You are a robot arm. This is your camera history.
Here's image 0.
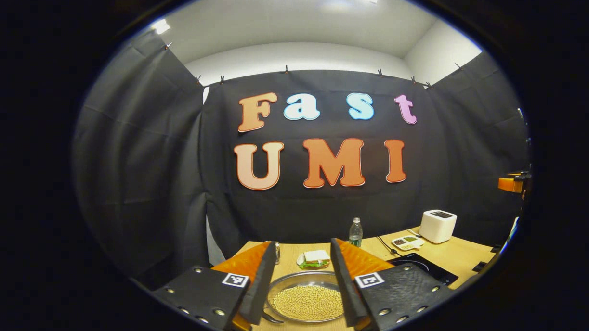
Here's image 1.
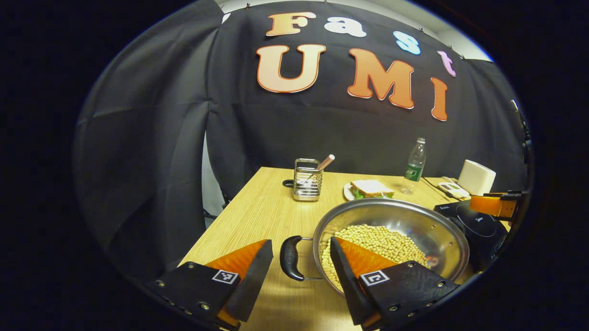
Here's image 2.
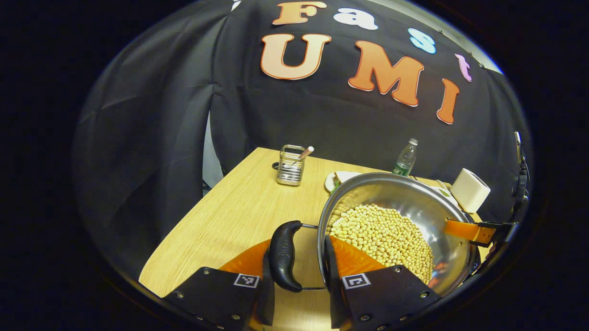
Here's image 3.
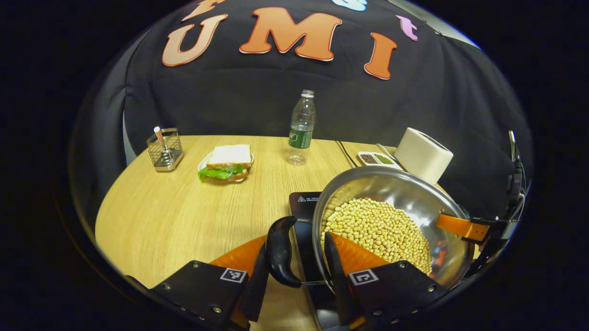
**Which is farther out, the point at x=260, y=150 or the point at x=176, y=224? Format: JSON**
{"value": "point at x=260, y=150"}

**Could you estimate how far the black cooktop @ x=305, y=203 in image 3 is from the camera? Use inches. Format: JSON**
{"value_in": 9.6}

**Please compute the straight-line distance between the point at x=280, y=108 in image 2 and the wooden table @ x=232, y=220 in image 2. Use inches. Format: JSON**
{"value_in": 21.1}

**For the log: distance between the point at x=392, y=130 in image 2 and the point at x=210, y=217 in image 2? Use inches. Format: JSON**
{"value_in": 29.8}

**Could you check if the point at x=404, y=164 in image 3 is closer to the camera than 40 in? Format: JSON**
{"value": true}

